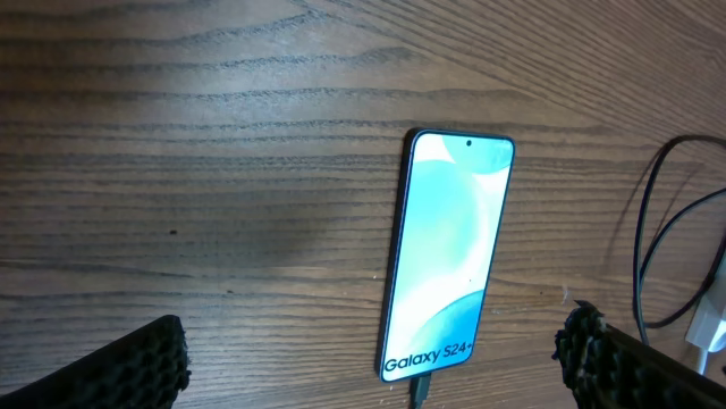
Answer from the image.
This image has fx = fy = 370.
Estimate how far from the lens the spot at pixel (690, 252) is.
Approx. 39.5 cm.

camera to the spot at pixel (596, 328) distance pls
Approx. 8.2 cm.

Is the spot at pixel (234, 123) at less than 30 cm from the camera?
Yes.

The spot at pixel (526, 290) or the spot at pixel (335, 253): which one is farther away from the camera?
The spot at pixel (526, 290).

